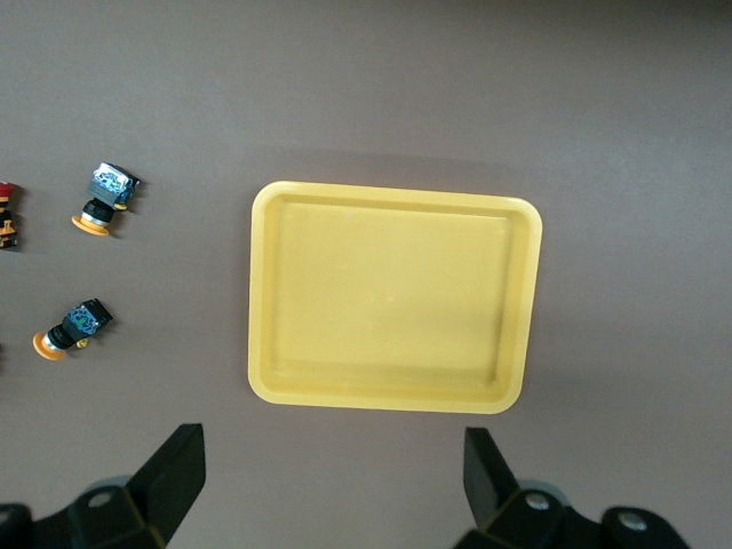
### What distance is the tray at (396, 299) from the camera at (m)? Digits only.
0.544

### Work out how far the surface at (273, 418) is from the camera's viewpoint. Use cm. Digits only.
56.3

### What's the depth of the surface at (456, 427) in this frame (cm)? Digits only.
57.2

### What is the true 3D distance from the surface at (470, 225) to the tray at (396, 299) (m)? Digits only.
0.126

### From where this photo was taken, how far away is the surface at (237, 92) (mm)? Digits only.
499

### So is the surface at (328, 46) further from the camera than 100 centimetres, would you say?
No.

